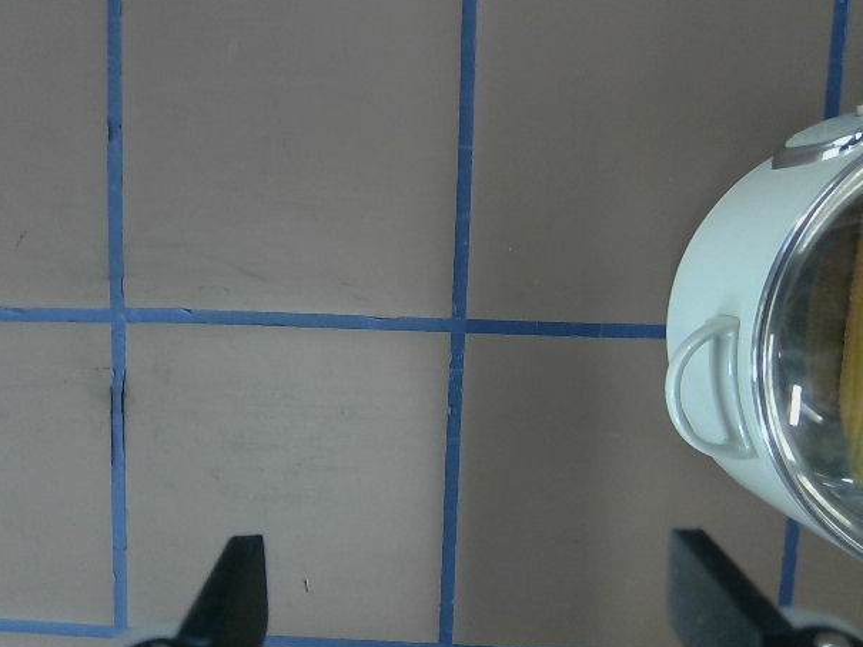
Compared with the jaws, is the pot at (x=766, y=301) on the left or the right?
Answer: Right, no doubt.
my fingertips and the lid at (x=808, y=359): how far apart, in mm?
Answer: It's 339 mm.
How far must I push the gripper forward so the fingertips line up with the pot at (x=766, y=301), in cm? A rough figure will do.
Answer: 16 cm from the fingertips.
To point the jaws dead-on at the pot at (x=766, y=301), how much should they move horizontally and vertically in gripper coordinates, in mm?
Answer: You'd move 156 mm right and 46 mm up.
